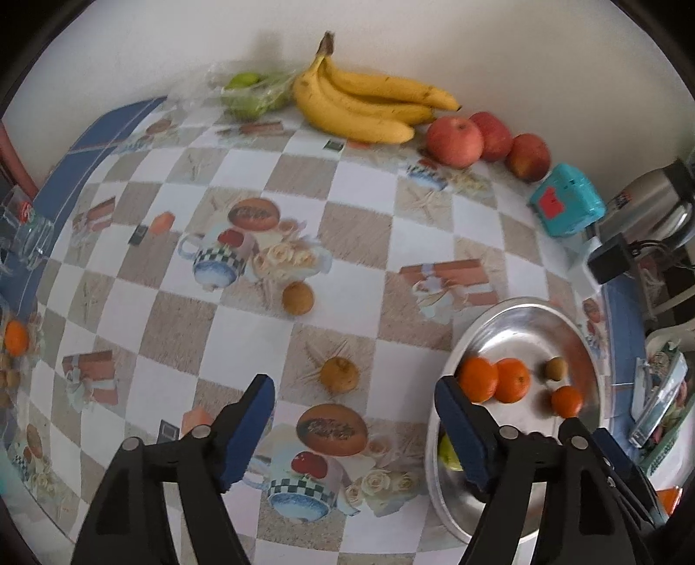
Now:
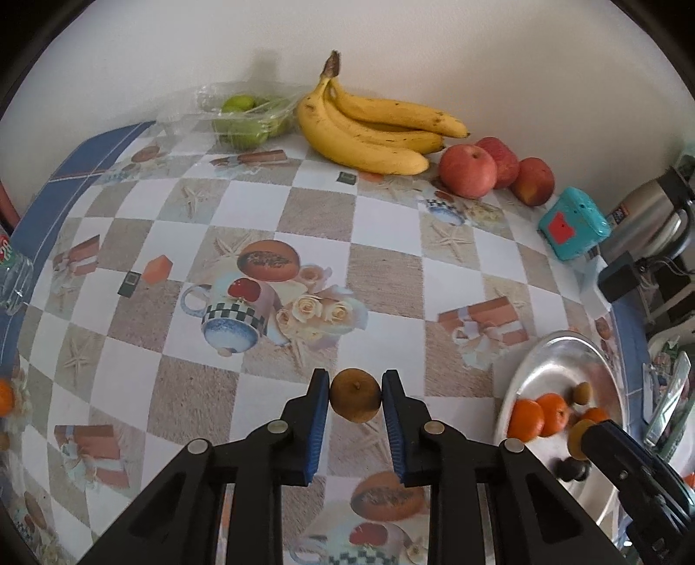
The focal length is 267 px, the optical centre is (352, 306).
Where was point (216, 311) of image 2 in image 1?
[206, 255]
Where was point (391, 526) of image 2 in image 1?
[331, 461]
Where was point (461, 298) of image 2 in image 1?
[428, 255]
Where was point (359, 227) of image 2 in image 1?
[336, 188]
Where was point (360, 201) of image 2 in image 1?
[341, 165]
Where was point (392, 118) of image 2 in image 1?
[381, 92]
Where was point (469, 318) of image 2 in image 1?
[433, 274]
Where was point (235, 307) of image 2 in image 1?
[221, 252]
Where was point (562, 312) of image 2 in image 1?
[542, 284]
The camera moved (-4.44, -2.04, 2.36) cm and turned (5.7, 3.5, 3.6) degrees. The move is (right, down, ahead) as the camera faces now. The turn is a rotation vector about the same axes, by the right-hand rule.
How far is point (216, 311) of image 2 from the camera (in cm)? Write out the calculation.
Match in image 1: (206, 255)
Lens distortion: too large to triangulate
Depth by eye ≈ 18.4 cm
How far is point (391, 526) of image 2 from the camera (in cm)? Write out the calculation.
Match in image 1: (331, 461)
Lens distortion: too large to triangulate
Depth by eye ≈ 13.6 cm
